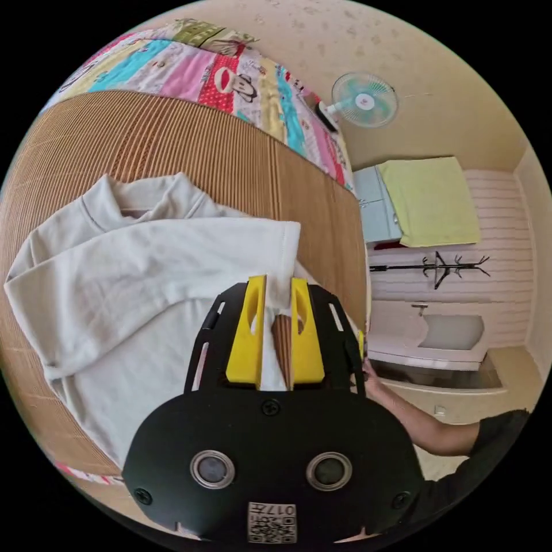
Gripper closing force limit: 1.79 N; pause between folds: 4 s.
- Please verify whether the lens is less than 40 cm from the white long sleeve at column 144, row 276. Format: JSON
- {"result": true}
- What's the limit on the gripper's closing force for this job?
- 1.79 N
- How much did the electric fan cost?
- Can't tell from the photo.
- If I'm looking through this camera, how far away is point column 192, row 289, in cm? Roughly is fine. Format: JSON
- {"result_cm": 20}
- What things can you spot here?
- Gripper, pale top, brown mat, patterned quilt, fan, coat rack, yellow-green cloth, door, person's arm
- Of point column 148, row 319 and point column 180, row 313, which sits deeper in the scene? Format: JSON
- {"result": "point column 180, row 313"}
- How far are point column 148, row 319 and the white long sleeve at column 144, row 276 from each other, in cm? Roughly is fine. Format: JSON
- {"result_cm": 6}
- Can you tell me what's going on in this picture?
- A black gripper with yellow jaws is held over a pale long-sleeved top spread on a brown slatted mat, with a colorful quilt, a fan and a coat rack in the room around it.
